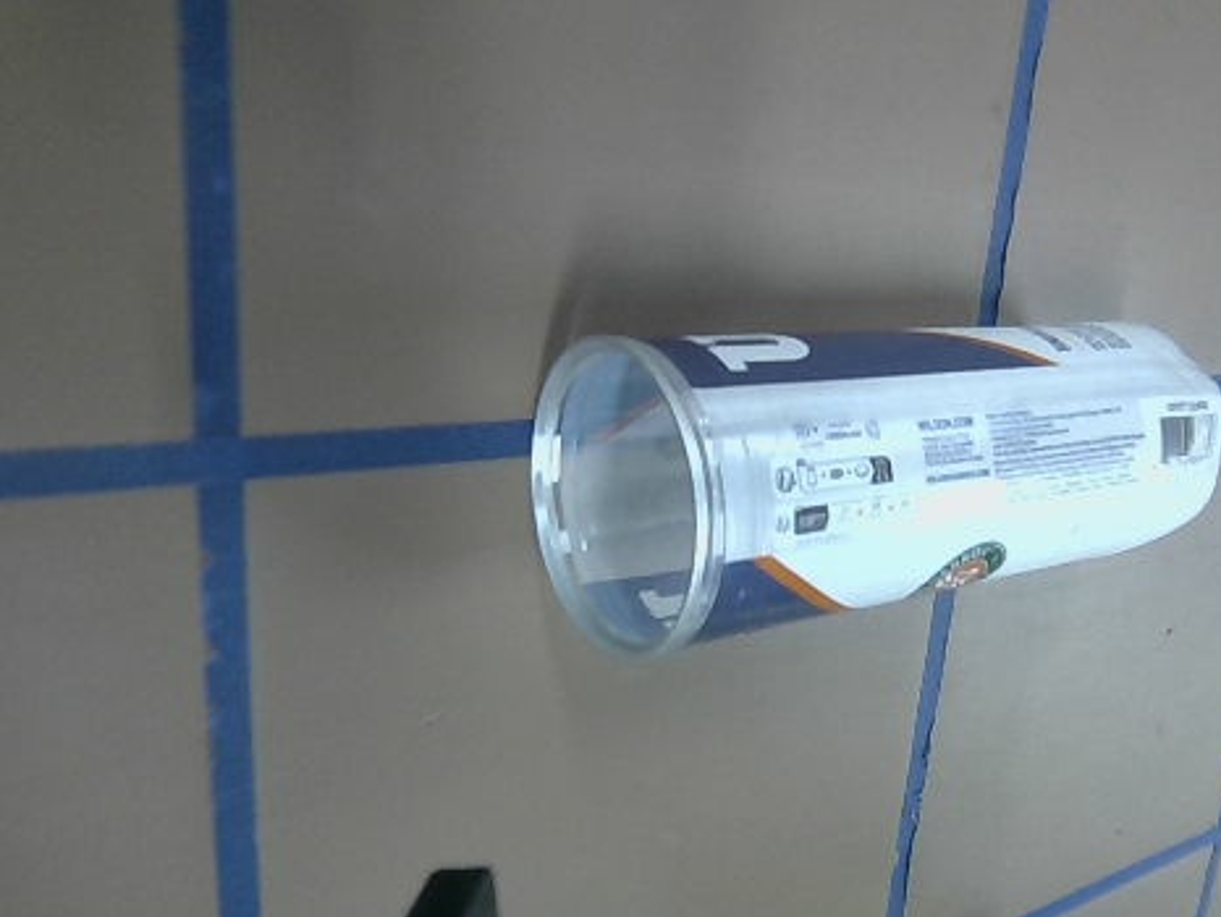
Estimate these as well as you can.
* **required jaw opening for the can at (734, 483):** 6.9 centimeters
